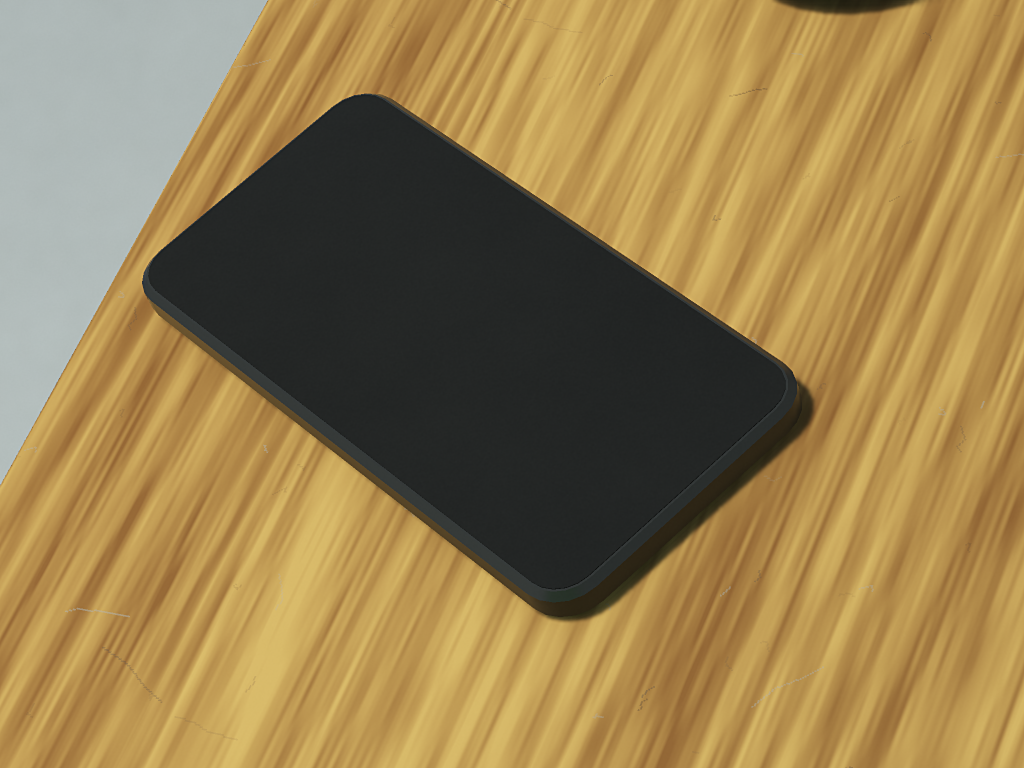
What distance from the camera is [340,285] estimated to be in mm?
784

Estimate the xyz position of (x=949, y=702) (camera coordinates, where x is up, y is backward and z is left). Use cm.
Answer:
(-5.9, -68.6, -8.2)

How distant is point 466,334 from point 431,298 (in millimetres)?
14

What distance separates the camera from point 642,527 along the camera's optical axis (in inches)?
28.39

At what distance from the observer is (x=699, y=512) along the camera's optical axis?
28.65 inches

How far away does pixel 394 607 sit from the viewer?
73.6 centimetres

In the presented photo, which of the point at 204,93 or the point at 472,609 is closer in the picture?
the point at 472,609

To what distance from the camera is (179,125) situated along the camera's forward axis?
1.77m

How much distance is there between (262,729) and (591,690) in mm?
67

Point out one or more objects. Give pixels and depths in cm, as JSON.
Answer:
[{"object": "phone", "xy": [473, 351], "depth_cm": 76.2}]

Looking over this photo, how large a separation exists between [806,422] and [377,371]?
0.303 ft

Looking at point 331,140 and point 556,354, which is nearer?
point 556,354

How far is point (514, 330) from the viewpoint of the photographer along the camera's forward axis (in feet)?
2.50

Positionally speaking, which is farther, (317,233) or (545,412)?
(317,233)

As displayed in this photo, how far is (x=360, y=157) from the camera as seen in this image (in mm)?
807

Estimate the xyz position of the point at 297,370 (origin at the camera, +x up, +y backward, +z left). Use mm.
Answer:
(3, -772, 45)

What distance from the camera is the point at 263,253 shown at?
31.37 inches

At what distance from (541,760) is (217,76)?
3.641ft
